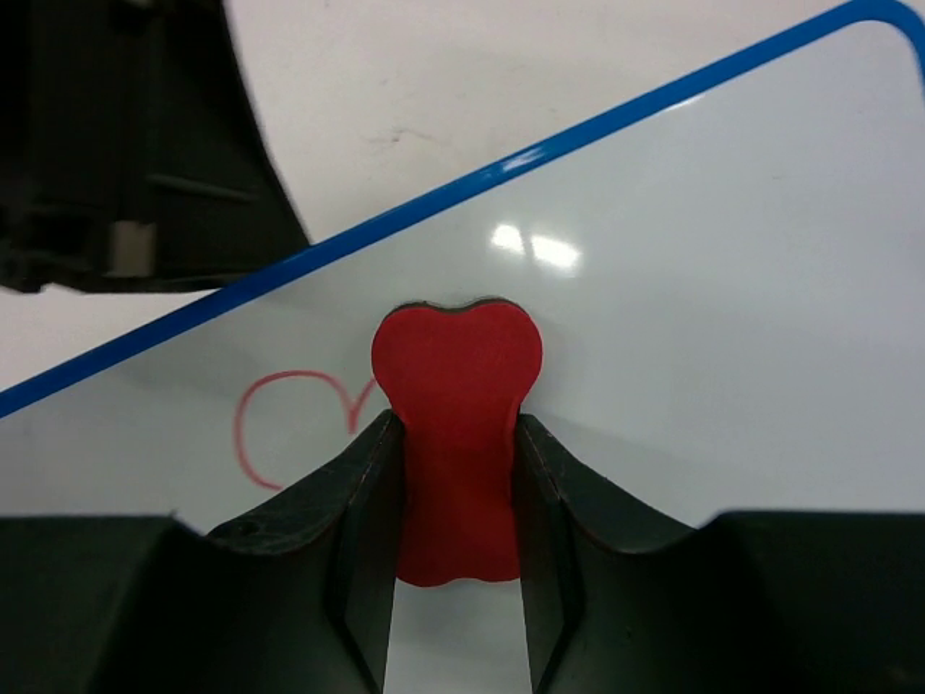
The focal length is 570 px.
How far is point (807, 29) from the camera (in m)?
0.143
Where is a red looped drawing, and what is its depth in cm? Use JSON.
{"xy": [351, 405], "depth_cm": 14.7}
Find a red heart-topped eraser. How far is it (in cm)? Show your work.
Location: (457, 369)
Endpoints: (454, 310), (470, 577)
Size in the image = sqrt((470 - 454)**2 + (577 - 310)**2) = 267 px
Physical size ~ 6.4 cm
Distance = focal length * physical size / size in the image = 570 * 6.4 / 267 = 13.7 cm
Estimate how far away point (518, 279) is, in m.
0.142
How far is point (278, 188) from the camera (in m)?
0.161
